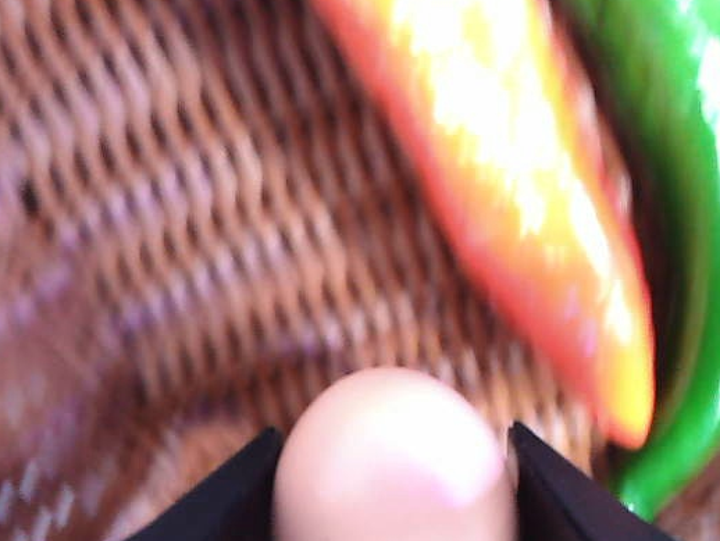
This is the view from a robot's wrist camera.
Q1. From where this photo was taken, how far away is the basket at [152, 235]? In cm, please. Tell me briefly.
A1. Estimated at 13.0 cm.

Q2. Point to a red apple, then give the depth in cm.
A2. I don't see the red apple anywhere in the frame.

Q3. Give me the depth of the point at [534, 227]. In cm, please. Tell me briefly.
A3. The point at [534, 227] sits about 11.0 cm away.

